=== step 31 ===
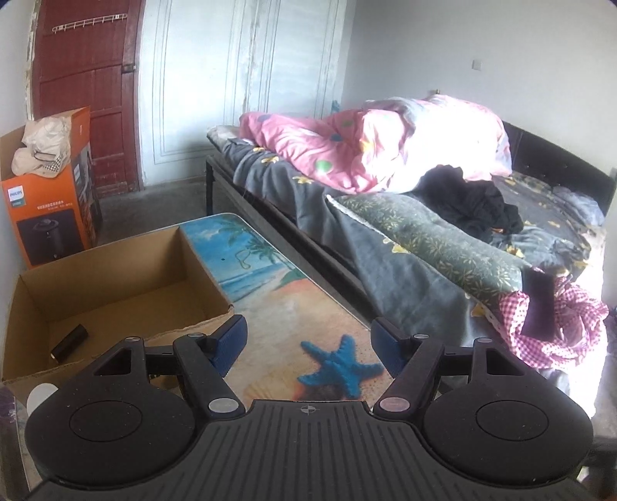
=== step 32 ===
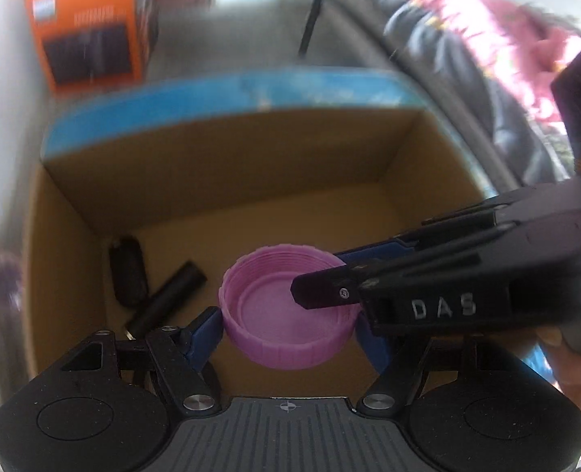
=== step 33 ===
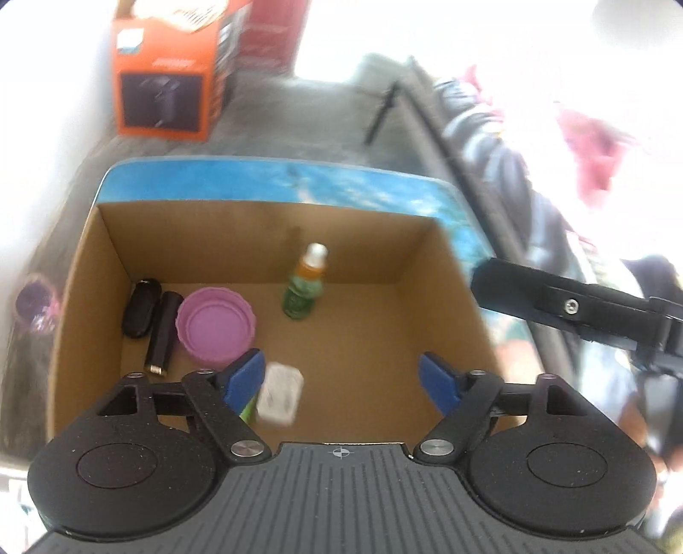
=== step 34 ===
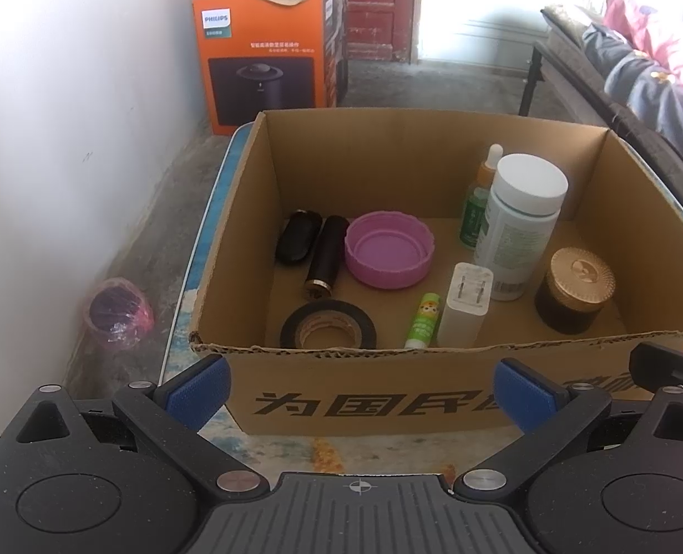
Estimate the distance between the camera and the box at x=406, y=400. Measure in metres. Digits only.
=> 0.192
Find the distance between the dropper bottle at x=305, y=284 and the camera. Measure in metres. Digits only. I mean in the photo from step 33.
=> 0.268
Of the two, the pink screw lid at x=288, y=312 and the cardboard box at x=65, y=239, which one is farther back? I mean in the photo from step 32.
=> cardboard box
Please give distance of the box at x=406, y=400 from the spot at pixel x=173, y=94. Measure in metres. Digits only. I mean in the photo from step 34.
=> 1.248
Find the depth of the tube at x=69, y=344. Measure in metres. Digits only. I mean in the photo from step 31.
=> 0.294
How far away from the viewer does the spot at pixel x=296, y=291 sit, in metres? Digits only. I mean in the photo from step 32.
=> 0.137
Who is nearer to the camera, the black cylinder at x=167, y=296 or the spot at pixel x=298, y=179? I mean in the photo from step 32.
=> black cylinder at x=167, y=296
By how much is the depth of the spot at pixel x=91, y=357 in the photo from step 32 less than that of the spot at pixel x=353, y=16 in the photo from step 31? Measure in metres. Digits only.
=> 2.247
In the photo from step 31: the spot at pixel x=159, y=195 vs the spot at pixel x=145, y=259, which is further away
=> spot at pixel x=159, y=195
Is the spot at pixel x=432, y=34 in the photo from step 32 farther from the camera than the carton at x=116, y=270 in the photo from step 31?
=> yes
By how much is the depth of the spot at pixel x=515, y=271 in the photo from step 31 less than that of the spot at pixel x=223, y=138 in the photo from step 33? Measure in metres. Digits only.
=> 0.677
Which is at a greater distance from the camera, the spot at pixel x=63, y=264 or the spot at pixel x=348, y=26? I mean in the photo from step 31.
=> spot at pixel x=348, y=26
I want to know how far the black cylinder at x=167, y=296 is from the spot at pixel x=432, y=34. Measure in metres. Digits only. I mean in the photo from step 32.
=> 0.673
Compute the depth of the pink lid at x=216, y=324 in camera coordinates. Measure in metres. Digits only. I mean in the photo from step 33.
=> 0.267
